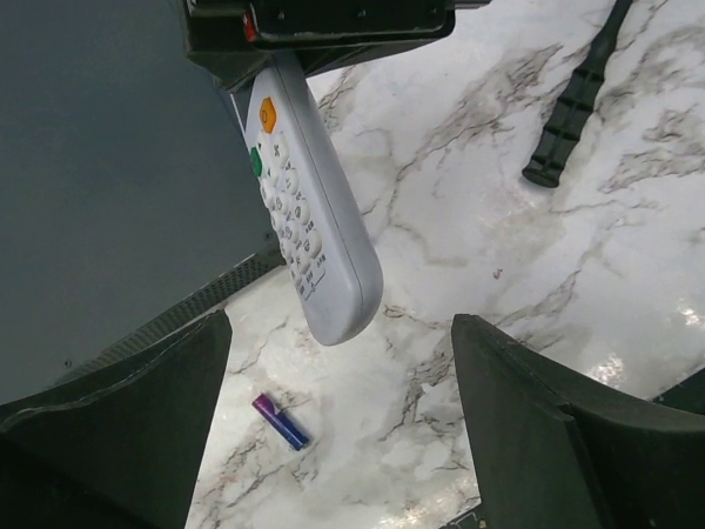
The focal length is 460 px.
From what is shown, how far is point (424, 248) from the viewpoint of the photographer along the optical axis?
0.971 ft

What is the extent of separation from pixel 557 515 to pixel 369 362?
0.218 meters

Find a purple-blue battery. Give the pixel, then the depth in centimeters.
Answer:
(281, 421), 29.4 centimeters

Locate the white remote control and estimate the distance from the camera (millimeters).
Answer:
(308, 216), 144 millimeters

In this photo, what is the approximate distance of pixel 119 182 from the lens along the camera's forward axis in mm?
305

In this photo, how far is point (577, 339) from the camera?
268 mm

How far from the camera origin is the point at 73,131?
319 millimetres

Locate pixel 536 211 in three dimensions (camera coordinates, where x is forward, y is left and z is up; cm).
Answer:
(28.3, -11.5, 3.3)

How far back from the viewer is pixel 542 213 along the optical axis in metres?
0.282

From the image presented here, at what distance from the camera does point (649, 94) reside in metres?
0.277

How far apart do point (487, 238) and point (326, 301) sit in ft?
0.571

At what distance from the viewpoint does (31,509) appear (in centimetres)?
6.5

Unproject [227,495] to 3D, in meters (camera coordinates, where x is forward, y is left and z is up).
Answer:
(0.303, 0.083, -0.153)

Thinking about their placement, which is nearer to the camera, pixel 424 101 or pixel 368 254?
pixel 368 254

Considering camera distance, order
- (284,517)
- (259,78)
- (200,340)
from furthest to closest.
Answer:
1. (284,517)
2. (259,78)
3. (200,340)

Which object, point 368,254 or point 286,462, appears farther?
point 286,462

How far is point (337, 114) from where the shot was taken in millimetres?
323

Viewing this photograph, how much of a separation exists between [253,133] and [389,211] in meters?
0.143

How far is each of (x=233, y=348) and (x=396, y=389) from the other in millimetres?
115
